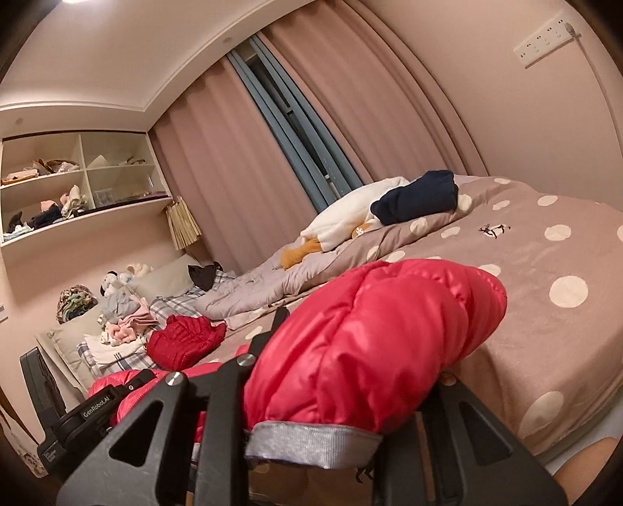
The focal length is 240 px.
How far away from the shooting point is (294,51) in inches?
50.91

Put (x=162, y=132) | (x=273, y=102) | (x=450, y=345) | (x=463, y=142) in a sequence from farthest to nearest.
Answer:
(x=162, y=132) > (x=273, y=102) > (x=463, y=142) > (x=450, y=345)

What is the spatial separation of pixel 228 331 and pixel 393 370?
0.98m

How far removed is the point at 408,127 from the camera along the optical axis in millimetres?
1307

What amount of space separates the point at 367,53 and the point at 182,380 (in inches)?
74.05

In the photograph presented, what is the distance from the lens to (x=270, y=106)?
1.48 m

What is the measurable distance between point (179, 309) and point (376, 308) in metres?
1.41

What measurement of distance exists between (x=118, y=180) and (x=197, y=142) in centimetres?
76.4

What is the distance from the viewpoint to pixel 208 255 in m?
2.00

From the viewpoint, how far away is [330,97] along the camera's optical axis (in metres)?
1.36

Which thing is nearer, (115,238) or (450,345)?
(450,345)

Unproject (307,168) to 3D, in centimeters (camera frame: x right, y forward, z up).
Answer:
(-2.5, 156.2, 58.7)

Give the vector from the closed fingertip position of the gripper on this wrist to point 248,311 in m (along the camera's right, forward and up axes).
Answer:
(-0.286, 0.904, -0.219)

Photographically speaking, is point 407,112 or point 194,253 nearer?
point 407,112

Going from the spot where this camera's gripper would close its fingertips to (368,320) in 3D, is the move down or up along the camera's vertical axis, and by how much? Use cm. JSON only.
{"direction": "up", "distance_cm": 1.8}

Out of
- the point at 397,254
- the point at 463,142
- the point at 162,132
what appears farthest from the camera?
the point at 162,132

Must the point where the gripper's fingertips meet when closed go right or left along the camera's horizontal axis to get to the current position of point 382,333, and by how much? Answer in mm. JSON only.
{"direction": "right", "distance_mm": 18}

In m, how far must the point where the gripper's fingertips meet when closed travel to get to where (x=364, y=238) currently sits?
0.70

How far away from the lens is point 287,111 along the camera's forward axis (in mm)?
1565

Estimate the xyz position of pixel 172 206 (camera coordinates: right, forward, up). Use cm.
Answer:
(-120.0, 179.2, 41.8)

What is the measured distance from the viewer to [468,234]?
533 mm

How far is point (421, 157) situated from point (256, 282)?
128.5cm

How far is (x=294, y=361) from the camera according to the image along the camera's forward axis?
0.207ft

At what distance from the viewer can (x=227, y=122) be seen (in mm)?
1607

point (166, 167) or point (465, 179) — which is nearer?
point (465, 179)

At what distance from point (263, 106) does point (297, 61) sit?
17.33 inches

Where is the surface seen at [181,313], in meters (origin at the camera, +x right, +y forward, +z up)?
(-0.738, 1.185, -0.333)
